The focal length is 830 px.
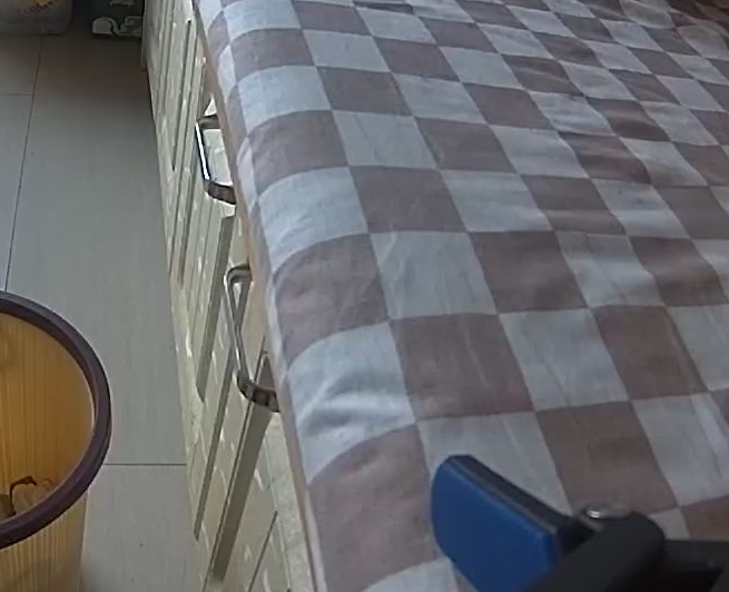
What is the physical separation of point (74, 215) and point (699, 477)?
103.0cm

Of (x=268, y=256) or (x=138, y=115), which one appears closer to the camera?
(x=268, y=256)

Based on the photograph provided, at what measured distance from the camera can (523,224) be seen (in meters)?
0.308

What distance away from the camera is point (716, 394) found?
264 millimetres

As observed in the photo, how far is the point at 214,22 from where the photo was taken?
420mm

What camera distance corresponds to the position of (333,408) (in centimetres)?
23.2

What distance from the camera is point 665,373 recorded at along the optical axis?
26.4 cm

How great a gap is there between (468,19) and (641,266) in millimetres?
224

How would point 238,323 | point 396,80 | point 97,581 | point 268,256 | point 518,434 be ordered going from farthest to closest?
point 97,581
point 238,323
point 396,80
point 268,256
point 518,434

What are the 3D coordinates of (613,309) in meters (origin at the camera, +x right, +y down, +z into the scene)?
(0.088, 0.005, 0.282)

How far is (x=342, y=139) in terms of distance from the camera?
12.69 inches

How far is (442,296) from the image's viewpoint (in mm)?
263

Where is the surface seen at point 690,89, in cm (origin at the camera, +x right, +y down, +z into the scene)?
(21.0, -12.3, 48.2)

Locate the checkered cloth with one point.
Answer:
(600, 211)

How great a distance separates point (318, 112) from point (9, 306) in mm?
384

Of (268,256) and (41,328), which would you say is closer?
(268,256)

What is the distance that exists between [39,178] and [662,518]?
3.674 feet

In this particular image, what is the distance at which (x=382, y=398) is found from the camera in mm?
229
